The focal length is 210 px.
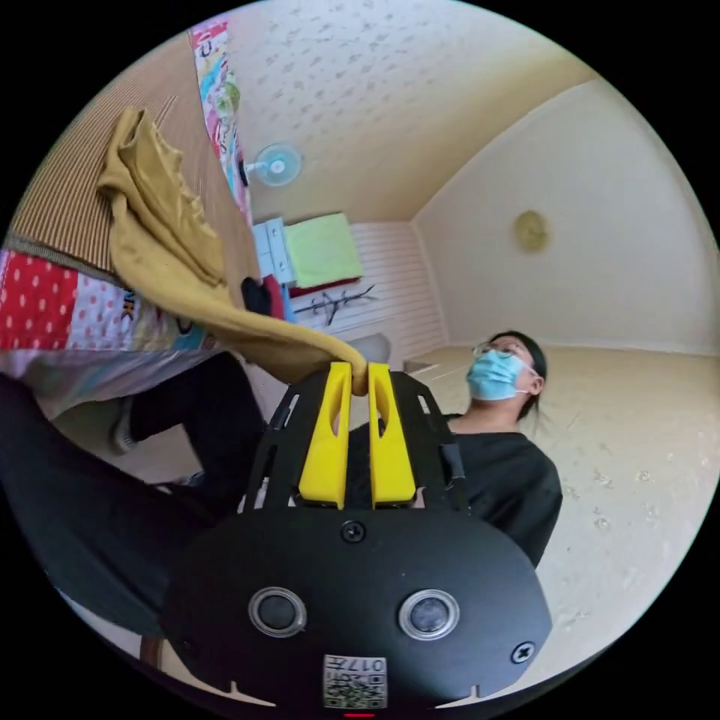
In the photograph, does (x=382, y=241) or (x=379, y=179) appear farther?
(x=382, y=241)

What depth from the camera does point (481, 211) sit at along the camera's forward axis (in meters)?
1.895

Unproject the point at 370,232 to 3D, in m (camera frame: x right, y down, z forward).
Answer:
(0.117, -1.993, 2.784)

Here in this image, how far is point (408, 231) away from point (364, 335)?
1.900 meters

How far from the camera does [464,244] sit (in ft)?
7.781

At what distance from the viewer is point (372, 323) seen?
289.0cm

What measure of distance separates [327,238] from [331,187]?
648 mm

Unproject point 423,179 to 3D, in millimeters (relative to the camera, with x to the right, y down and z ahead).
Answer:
(746, -2303, 1941)

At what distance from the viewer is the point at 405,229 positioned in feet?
9.711

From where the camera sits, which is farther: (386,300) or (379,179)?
(386,300)

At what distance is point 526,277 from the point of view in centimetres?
179.4

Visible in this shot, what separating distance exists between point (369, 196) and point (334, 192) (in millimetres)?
495

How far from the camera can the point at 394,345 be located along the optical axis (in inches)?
120.55

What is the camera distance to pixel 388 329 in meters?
2.993

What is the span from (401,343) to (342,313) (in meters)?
0.990

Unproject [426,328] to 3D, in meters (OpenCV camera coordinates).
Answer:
(1.008, -0.610, 3.255)

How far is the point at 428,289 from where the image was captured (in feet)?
10.489

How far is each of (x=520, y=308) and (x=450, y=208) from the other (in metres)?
1.615

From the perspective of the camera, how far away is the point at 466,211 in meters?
2.073

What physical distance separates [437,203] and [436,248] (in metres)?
0.697
